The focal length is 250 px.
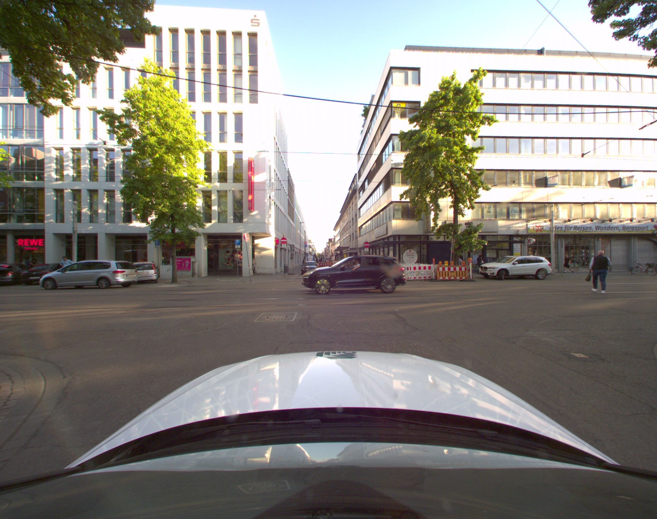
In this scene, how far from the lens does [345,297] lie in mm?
10034

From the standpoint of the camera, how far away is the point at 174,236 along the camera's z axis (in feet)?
57.4

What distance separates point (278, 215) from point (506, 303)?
80.9 feet

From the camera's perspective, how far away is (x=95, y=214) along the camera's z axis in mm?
21221

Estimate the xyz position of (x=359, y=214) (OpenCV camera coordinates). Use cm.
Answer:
(437, -732, 4131)

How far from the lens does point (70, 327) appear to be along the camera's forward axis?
5.80 meters

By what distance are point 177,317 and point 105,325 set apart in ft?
4.82

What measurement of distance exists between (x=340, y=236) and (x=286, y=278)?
60.0 metres

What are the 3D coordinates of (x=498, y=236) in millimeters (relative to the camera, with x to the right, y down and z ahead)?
(16417, -2155, 24451)

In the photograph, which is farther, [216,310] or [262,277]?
[262,277]

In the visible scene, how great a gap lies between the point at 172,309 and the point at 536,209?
34291 millimetres

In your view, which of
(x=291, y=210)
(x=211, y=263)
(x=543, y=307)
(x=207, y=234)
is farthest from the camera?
(x=291, y=210)

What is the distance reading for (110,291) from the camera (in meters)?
12.6

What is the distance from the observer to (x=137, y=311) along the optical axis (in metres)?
7.73

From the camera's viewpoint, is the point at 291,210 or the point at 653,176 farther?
the point at 291,210

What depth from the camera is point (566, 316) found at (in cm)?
635

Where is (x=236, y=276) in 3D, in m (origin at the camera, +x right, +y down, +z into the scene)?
(-8.40, 1.62, 21.36)

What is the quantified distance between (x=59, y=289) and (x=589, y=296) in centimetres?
2600

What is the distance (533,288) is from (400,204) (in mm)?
13186

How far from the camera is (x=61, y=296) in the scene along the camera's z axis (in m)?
11.0

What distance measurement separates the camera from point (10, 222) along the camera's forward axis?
20537mm

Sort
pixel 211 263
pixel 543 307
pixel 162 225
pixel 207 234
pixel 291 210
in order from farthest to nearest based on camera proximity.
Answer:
pixel 291 210 → pixel 211 263 → pixel 207 234 → pixel 162 225 → pixel 543 307
